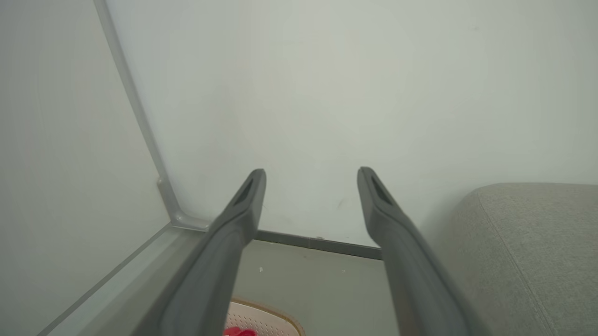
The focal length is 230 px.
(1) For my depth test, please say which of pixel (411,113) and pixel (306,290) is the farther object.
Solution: Pixel (306,290) sits farther back.
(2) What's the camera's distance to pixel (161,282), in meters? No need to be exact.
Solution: It's roughly 0.68 meters from the lens.
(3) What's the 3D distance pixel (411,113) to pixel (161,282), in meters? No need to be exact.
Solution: Somewhere around 0.81 meters.
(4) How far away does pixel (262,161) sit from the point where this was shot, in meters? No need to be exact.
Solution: It's about 0.65 meters away.
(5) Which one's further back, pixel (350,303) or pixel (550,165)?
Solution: That's pixel (350,303).
